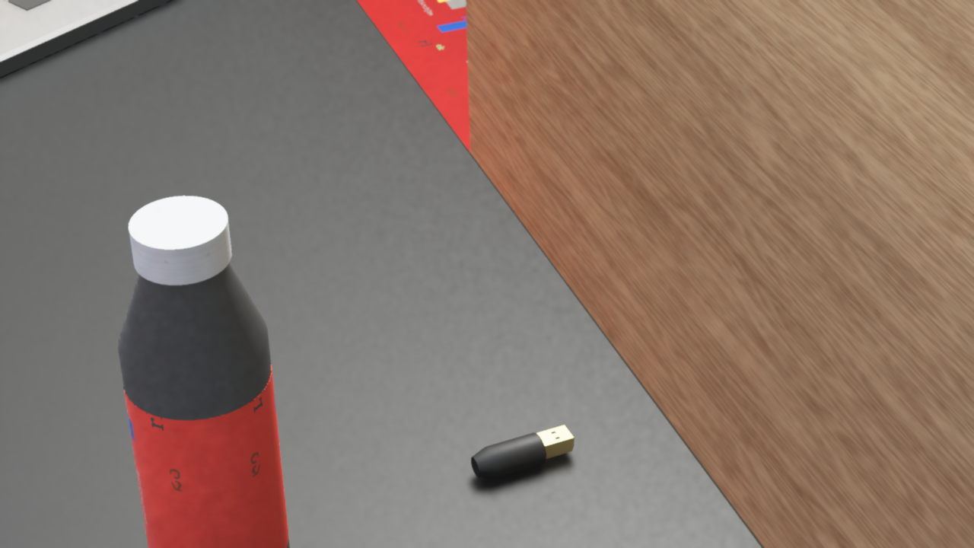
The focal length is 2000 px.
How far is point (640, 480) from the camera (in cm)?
72.6
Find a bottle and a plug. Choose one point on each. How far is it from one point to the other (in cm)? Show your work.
Bottle: at (199, 387), depth ≈ 61.6 cm
Plug: at (521, 452), depth ≈ 72.6 cm
Gap across the image ≈ 10.5 cm
Depth gap = 72.6 − 61.6 = 11.0 cm
Total distance = √(gap across the image² + depth gap²) = √(10.5² + 11.0²) = 15.2 cm
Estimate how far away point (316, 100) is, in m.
0.97
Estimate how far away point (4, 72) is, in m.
0.99
